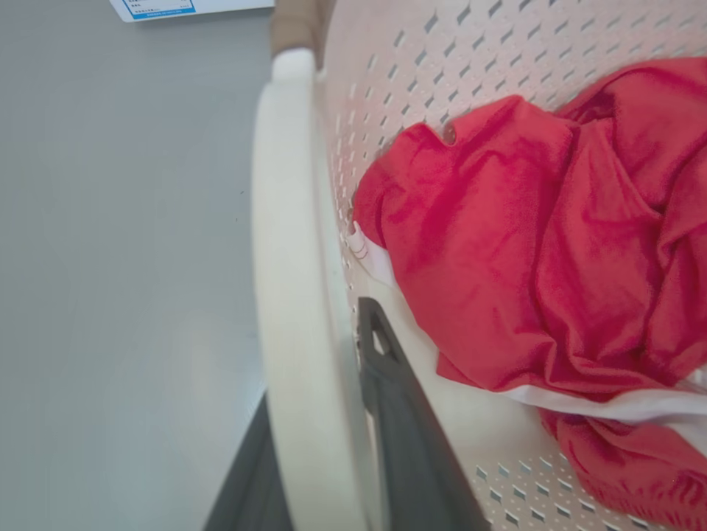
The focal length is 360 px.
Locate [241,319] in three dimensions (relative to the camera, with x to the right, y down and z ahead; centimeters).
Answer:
(-12.5, 6.1, 40.2)

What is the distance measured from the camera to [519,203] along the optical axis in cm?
19.9

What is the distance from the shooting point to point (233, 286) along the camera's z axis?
40.2 cm

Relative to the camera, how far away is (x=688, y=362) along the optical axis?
0.544 feet

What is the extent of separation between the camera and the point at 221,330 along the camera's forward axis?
1.288ft

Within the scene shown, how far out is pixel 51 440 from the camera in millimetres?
355

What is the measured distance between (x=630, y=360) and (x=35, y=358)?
0.509 meters

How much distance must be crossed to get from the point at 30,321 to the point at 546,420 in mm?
476

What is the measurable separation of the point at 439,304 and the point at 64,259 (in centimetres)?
40.2

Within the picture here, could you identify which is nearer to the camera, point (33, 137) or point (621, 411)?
point (621, 411)

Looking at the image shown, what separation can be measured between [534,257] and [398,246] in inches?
2.94

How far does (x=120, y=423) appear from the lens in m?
0.368

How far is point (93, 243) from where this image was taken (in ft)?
1.259

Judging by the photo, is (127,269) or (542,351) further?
(127,269)

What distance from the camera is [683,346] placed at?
17.0 cm

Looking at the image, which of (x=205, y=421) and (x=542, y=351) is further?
(x=205, y=421)

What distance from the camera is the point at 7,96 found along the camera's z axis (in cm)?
38.1

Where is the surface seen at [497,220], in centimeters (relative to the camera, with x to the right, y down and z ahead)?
(7.6, -2.4, 19.5)

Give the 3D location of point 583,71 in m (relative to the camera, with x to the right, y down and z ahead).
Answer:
(0.123, -0.104, 0.195)

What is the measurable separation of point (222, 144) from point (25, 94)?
21.8 cm

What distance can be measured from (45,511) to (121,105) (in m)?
0.442
